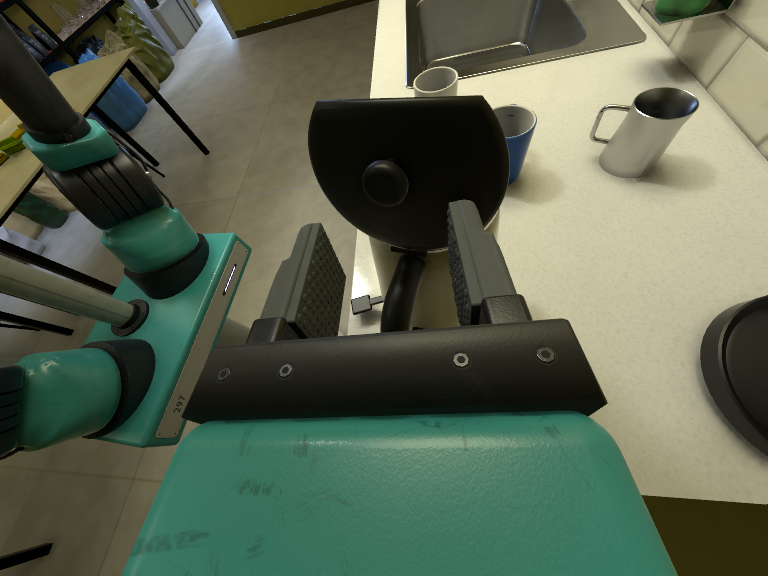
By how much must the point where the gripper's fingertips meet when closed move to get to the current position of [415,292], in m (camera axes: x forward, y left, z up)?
(0.080, -0.022, -0.024)

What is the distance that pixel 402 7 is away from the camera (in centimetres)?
87.0

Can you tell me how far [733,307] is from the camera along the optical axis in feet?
0.969

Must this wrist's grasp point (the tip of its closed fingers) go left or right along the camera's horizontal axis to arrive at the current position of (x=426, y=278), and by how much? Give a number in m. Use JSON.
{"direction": "right", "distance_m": 0.035}

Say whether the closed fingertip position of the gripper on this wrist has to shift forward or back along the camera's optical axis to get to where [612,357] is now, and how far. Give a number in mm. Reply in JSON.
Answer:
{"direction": "forward", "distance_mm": 193}

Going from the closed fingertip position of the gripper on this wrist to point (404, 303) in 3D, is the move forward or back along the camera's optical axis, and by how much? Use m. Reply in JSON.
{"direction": "forward", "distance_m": 0.072}

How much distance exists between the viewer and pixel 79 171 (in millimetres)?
475

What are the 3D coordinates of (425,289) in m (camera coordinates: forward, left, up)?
(0.258, -0.040, -0.001)

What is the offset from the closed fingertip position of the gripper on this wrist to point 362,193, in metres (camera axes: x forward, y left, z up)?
(0.038, 0.016, 0.038)

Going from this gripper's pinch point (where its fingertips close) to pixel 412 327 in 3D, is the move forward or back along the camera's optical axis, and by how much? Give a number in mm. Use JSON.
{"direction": "forward", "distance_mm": 216}

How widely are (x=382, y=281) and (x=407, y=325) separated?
0.347ft

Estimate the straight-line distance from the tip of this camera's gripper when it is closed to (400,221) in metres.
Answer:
0.053

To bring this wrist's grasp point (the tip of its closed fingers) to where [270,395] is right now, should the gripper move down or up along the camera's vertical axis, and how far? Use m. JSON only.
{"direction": "down", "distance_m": 0.047}

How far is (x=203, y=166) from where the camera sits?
2.368m

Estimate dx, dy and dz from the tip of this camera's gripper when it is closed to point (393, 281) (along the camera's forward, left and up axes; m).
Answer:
(0.082, -0.005, -0.016)

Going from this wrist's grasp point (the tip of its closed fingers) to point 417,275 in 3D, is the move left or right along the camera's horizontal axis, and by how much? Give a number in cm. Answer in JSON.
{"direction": "right", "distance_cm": 2.4}

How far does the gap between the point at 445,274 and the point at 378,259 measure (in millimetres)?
68

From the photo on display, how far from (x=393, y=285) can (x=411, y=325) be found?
0.476 ft

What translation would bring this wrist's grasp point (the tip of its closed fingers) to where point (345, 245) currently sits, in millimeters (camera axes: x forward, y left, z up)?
(1524, 239, 239)

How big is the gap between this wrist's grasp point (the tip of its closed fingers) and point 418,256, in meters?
0.093
